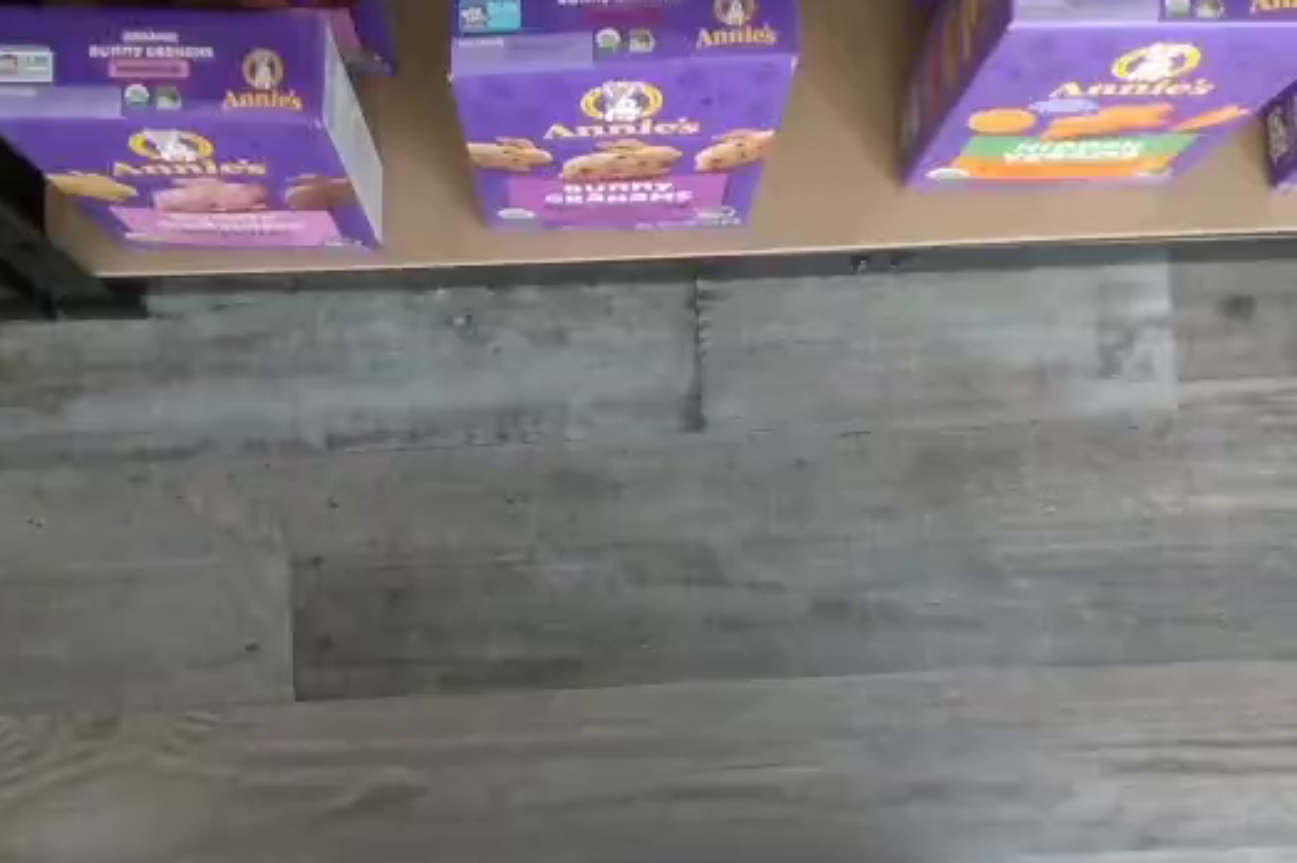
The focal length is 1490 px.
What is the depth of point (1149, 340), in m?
0.844
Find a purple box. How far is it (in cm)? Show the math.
Location: (621, 88)
Edges: (455, 92), (789, 92)
Apparent size = 789 - 455 = 334 px
Actual size ~ 13.8 cm
Distance = focal length * actual size / apparent size = 1490 * 13.8 / 334 = 61.6 cm
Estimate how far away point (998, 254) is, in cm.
84.7
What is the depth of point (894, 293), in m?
0.854
